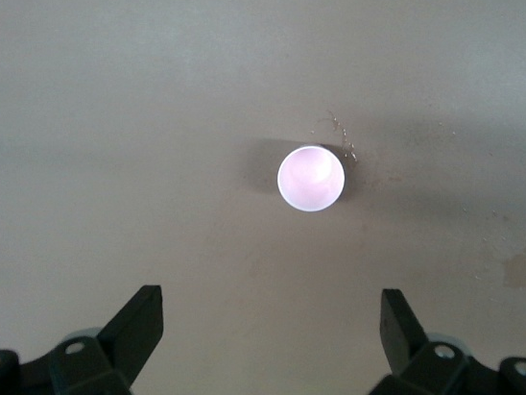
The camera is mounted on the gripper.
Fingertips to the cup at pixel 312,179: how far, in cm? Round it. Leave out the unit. 34
